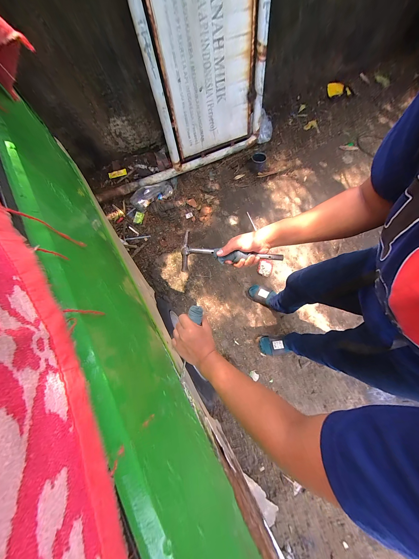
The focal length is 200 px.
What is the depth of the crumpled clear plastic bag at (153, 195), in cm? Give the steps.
Edges: (132, 205), (169, 183)
Physical size parallel to the image plane ≈ 30.8 cm
Apparent size = sqrt((169 - 132)^2 + (205 - 183)^2) = 43 px
Distance = focal length * physical size / apparent size = 200 * 30.8 / 43 = 143.3 cm
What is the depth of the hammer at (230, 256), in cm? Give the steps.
Edges: (184, 234), (283, 260)
Physical size parallel to the image plane ≈ 25.2 cm
Apparent size = sqrt((283 - 184)^2 + (260 - 234)^2) = 102 px
Distance = focal length * physical size / apparent size = 200 * 25.2 / 102 = 49.4 cm
